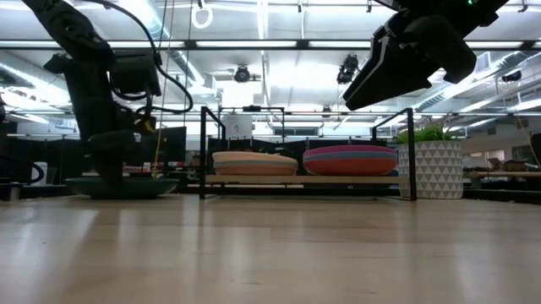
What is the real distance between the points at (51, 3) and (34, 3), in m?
0.022
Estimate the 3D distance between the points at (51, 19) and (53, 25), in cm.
1.0
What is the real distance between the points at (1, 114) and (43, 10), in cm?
17.0
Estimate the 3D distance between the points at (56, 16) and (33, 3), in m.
0.042
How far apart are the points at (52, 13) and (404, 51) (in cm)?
47.7
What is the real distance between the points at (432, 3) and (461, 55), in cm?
7.6
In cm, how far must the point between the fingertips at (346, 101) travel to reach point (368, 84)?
4.5
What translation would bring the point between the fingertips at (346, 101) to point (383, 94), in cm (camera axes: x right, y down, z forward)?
2.5, 0.1, -4.4
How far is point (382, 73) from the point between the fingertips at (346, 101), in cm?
5.8
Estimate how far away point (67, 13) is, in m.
0.407
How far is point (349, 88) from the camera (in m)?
0.332
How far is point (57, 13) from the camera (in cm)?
40.3
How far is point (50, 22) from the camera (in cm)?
39.9
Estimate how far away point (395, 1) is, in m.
0.253
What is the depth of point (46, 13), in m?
0.402
